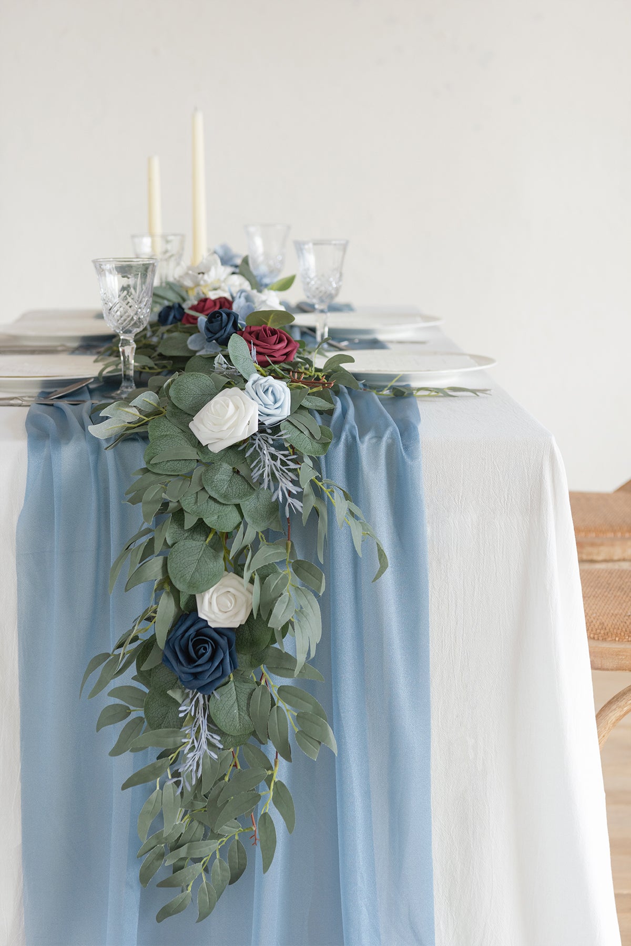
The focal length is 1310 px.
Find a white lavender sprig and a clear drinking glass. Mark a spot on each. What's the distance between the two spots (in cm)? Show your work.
White lavender sprig: at (197, 737), depth: about 130.6 cm
Clear drinking glass: at (126, 306), depth: about 150.4 cm
Offset in the image plane: about 46.6 cm
Depth offset = 150.4 - 130.6 = 19.8 cm
Total distance = sqrt(offset in the image plane^2 + depth offset^2) = sqrt(46.6^2 + 19.8^2) = 50.6 cm
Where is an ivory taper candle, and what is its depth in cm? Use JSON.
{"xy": [200, 192], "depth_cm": 211.1}
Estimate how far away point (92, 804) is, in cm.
142.7
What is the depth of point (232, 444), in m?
1.313
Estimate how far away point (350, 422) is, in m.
1.404
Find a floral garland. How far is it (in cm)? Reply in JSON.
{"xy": [223, 575], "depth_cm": 128.8}
